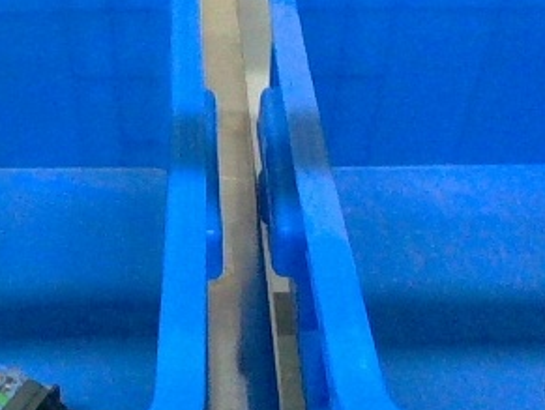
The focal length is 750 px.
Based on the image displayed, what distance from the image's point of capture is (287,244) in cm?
31.1

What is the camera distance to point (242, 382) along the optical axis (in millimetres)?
409

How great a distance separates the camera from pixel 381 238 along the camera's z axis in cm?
50.8

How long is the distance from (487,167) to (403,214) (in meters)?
0.083

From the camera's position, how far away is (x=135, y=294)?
1.496ft

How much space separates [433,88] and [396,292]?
0.138 metres

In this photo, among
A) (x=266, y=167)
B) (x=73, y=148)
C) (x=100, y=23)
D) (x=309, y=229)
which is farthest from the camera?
(x=73, y=148)

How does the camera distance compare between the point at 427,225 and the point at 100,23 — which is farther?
the point at 427,225

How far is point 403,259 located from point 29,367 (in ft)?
0.794

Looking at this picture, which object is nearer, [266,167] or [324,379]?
[324,379]

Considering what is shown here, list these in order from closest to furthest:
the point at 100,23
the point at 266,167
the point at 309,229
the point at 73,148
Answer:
the point at 309,229 → the point at 266,167 → the point at 100,23 → the point at 73,148

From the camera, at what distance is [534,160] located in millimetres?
567

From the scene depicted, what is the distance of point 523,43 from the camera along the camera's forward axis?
19.58 inches

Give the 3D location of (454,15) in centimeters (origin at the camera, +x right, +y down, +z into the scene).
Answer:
(10.9, -11.5, 47.7)

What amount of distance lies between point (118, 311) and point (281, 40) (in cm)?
18.7

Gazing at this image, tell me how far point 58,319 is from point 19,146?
0.137 metres

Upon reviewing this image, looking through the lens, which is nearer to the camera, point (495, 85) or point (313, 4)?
point (313, 4)

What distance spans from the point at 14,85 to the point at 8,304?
142 millimetres

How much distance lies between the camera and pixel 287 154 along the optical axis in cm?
33.4

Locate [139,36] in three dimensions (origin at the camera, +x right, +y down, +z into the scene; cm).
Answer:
(-8.1, -10.3, 45.6)

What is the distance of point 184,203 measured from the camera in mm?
292

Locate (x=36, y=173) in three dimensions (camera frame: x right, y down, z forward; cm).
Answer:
(-16.7, -2.2, 52.2)

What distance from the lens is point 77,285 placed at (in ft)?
1.505
